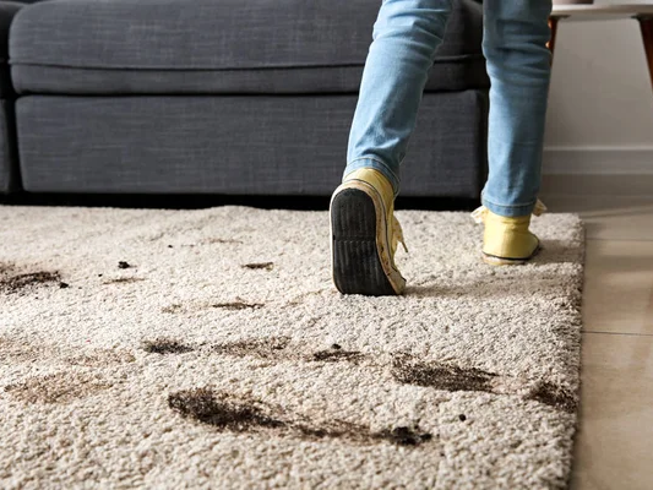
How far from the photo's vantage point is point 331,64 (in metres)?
1.81

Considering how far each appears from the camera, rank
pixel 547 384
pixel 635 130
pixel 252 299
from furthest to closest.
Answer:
1. pixel 635 130
2. pixel 252 299
3. pixel 547 384

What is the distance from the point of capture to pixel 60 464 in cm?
63

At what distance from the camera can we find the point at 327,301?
3.54 ft

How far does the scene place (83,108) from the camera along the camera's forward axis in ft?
6.44

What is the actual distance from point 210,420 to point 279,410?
0.20ft

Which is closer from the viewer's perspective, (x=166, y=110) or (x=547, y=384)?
(x=547, y=384)

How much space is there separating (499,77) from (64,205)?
128 centimetres

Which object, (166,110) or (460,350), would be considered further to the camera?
(166,110)

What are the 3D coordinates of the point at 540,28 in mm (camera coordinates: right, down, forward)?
(314, -317, 1243)

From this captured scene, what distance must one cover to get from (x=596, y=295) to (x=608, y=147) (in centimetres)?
154

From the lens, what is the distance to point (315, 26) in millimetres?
1809

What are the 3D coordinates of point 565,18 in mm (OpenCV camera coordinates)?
(591, -559, 2099)

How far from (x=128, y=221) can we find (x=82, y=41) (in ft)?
1.48

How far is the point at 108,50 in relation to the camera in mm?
1915

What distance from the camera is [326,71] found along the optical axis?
1.82 m

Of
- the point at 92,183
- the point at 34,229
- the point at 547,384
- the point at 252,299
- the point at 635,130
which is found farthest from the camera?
the point at 635,130

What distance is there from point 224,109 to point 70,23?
1.31 ft

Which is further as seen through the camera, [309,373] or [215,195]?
[215,195]

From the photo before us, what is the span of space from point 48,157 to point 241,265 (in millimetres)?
871

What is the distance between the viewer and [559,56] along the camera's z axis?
2574 millimetres

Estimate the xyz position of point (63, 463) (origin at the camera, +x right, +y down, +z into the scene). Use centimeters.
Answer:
(-19, 16, 63)

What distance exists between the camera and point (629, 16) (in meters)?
2.06
